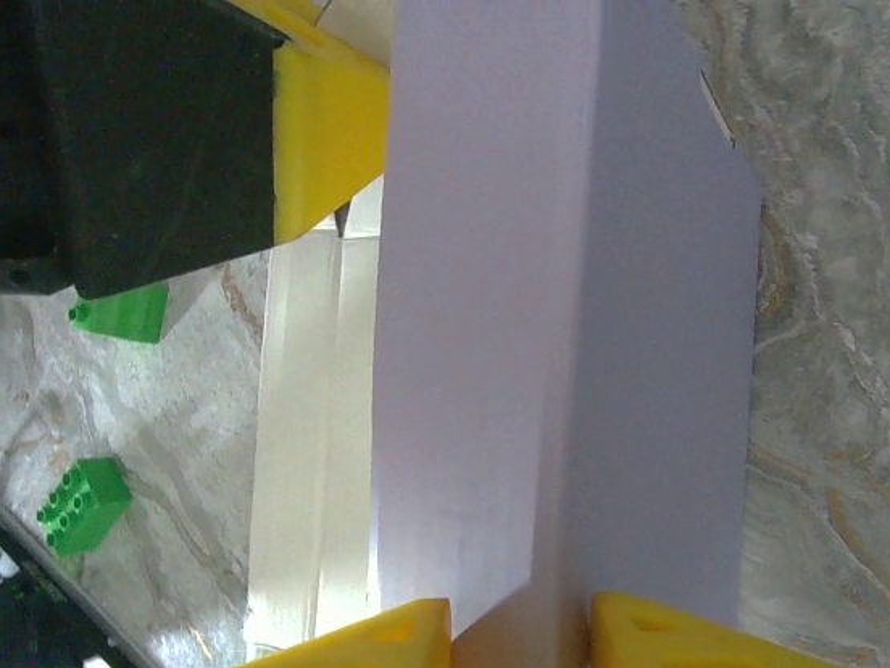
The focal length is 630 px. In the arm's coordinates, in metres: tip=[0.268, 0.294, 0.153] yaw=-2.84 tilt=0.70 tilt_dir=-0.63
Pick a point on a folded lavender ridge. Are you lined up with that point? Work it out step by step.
Folded lavender ridge: at (547, 323)
Going straight down, the gripper lands at: (523, 626)
Error right in the picture ≈ 0.008 m
Error up in the picture ≈ 0.043 m
Picture right, in the arm's axes = (cos(yaw), sin(yaw)) = (cos(-2.84), sin(-2.84)) = (-0.955, -0.297)
Picture up, in the arm's axes = (-sin(yaw), cos(yaw)) = (0.297, -0.955)
Move = error right × picture right + error up × picture up = 0.008 × (-0.955, -0.297) + 0.043 × (0.297, -0.955) = (0.005, -0.043) m
Goal = tip + move = (0.268, 0.294) + (0.005, -0.043) = (0.273, 0.251) m
Distance to move = √(0.005² + (-0.043)²) = 0.043 m
Lined up (within 0.02 m)? 0.043 ≥ 0.02, so no
